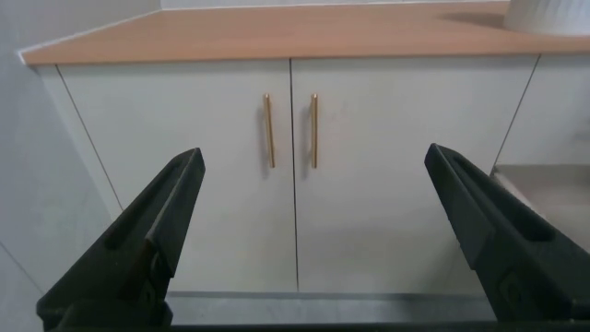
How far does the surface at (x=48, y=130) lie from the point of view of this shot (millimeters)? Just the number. 528
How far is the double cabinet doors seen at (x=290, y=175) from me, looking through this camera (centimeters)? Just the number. 61.3
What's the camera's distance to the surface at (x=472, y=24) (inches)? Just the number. 23.0
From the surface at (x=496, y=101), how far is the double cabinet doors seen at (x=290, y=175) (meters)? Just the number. 0.391
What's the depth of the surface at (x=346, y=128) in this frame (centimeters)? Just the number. 54.9
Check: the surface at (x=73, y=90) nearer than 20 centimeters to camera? No.
